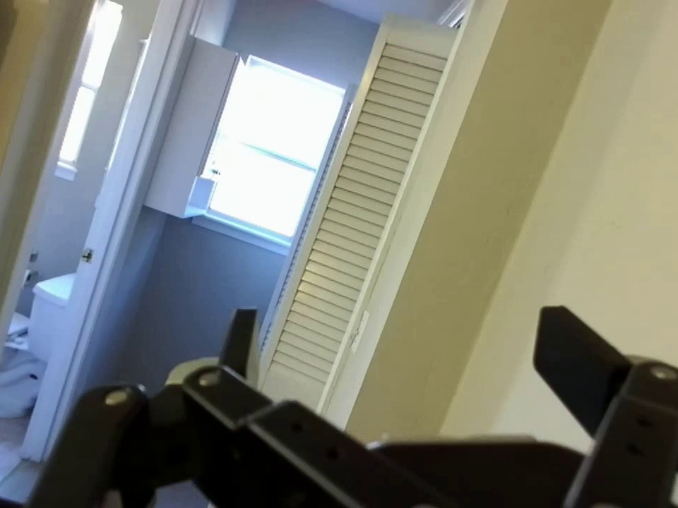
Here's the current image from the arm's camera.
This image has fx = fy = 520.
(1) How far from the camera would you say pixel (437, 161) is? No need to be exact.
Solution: Maybe 4 feet.
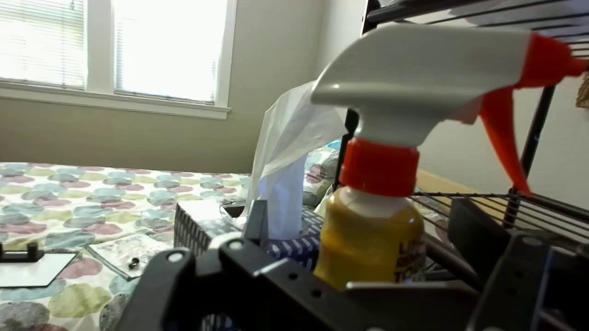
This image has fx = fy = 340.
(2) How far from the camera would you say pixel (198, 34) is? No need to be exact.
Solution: Maybe 9 feet.
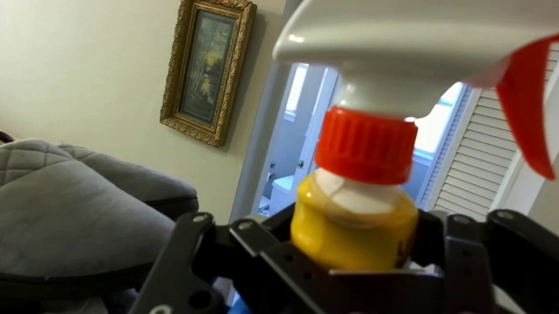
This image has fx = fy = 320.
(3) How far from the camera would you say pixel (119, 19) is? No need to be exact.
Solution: Maybe 5 feet.
